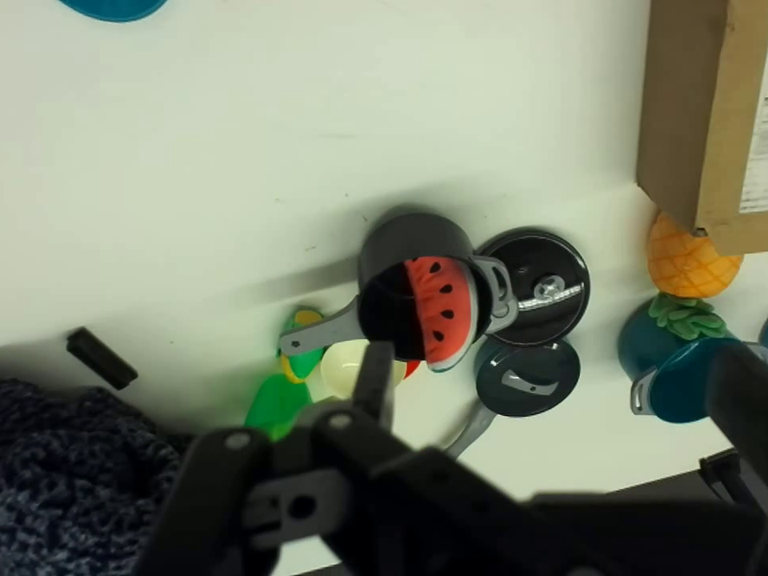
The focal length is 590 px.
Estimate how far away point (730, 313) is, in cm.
66.3
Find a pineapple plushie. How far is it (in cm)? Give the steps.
Position in the image: (694, 273)
Edge pixels: (648, 244), (727, 287)
Size in the image = √((727 − 648)² + (287 − 244)²) = 90 px
Actual size ≈ 7.8 cm
Depth = focal length × actual size / size in the image = 590 × 7.8 / 90 = 51.1 cm
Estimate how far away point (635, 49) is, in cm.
47.5
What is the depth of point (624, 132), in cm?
51.3
